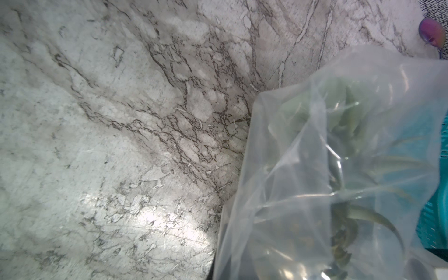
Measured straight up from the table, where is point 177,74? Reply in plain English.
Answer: It's 0 mm up.
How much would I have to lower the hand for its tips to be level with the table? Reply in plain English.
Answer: The tips are 91 mm up.
